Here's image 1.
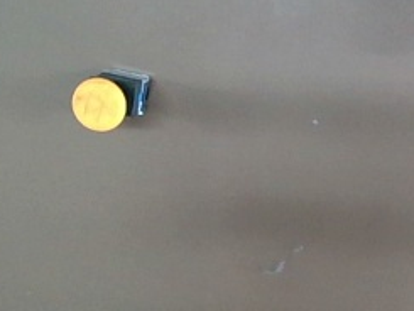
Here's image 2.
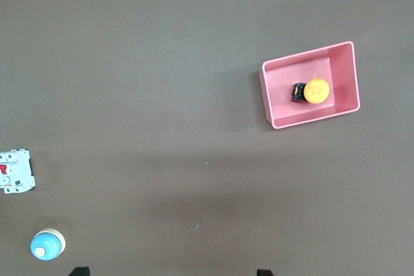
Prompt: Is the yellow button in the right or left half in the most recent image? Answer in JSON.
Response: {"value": "right"}

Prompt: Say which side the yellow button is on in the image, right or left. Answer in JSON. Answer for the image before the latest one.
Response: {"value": "left"}

